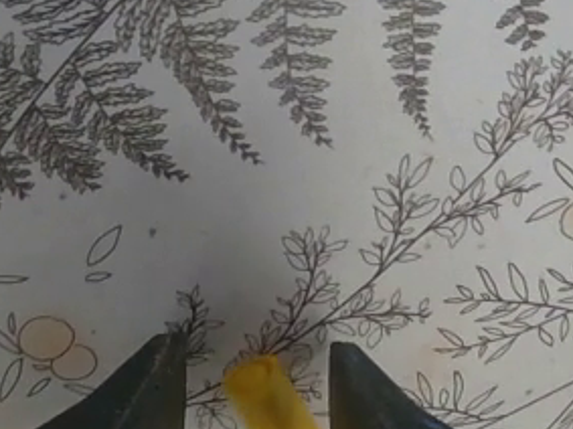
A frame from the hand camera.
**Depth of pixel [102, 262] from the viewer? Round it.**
~14 cm

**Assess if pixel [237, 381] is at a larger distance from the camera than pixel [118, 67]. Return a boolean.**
true

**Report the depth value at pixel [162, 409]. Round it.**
~11 cm

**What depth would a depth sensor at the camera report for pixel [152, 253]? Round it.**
~14 cm

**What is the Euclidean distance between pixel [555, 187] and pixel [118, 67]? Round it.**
~8 cm

